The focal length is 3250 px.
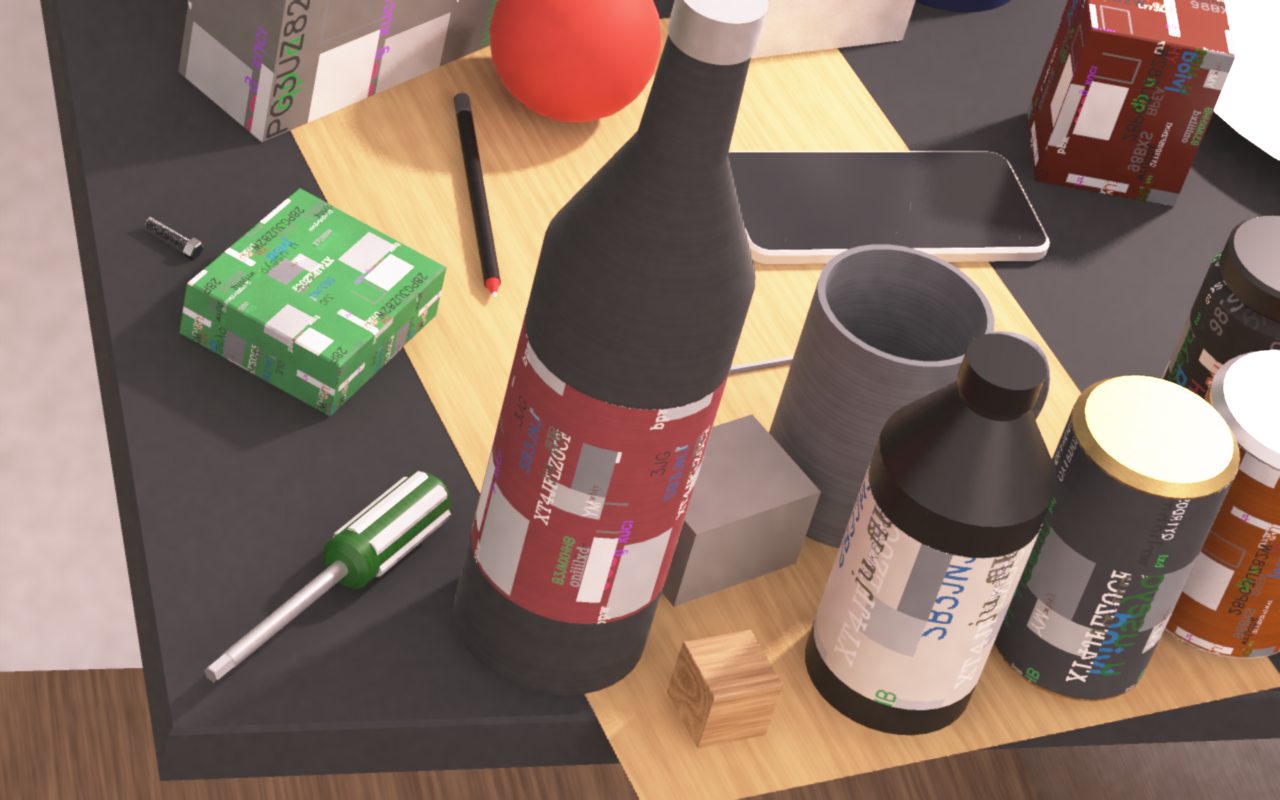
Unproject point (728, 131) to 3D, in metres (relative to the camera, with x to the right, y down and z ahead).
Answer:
(0.030, -0.090, 1.087)

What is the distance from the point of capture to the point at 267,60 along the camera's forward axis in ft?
4.63

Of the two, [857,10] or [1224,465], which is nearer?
[1224,465]

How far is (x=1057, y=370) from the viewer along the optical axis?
56.54 inches

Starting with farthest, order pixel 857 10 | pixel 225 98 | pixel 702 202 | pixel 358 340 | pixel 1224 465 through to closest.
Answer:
pixel 857 10, pixel 225 98, pixel 358 340, pixel 1224 465, pixel 702 202

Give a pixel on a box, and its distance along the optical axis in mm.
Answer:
(1129, 95), 1501 mm

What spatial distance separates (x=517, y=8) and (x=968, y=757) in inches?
45.23

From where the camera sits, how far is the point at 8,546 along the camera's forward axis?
2244mm

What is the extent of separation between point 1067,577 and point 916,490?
9.8cm

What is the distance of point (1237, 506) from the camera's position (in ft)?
4.17

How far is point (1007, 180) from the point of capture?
1518mm

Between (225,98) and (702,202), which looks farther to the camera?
(225,98)

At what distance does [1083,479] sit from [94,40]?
517 millimetres

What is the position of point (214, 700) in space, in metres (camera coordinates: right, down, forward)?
(-0.156, 0.110, 1.194)

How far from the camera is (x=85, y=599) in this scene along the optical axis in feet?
7.54

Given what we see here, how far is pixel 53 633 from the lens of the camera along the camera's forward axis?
2.31 m

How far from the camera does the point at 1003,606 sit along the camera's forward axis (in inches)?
48.15

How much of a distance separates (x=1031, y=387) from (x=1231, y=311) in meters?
0.22
